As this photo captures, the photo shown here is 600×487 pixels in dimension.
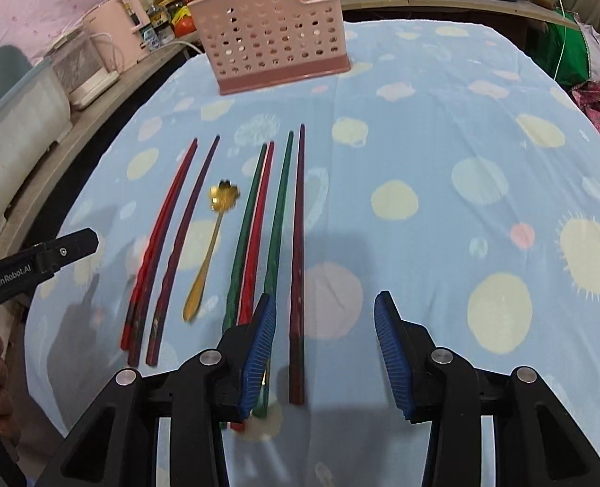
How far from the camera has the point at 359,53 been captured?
346 millimetres

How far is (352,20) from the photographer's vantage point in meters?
0.568

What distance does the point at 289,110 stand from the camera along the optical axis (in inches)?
11.39

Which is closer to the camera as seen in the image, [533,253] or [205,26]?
[533,253]

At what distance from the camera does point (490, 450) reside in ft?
0.318

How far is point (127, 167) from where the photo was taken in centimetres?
32.8

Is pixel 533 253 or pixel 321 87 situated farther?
pixel 321 87

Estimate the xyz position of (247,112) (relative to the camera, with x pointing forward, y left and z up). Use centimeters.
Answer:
(31.0, 6.3, 15.0)

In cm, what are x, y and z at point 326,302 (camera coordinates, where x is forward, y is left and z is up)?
(17.0, -1.5, -3.5)

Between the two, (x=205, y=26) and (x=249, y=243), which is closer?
(x=249, y=243)

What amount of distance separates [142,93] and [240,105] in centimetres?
37.3

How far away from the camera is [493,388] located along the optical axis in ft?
0.209

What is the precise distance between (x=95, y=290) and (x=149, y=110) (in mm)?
334

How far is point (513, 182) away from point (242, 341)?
21.3 centimetres

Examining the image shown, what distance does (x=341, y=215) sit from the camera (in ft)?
0.660

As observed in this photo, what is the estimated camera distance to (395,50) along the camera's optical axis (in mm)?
331

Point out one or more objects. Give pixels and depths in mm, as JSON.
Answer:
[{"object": "flower-shaped bowl", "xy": [212, 243], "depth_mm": 219}, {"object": "dark purple chopstick", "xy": [176, 256], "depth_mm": 221}, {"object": "pink perforated plastic utensil holder", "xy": [270, 32], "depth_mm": 286}, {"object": "green chopstick", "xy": [277, 233], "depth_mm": 206}, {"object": "dark maroon chopstick", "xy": [297, 261], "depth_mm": 190}]

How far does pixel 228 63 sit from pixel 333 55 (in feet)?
0.448
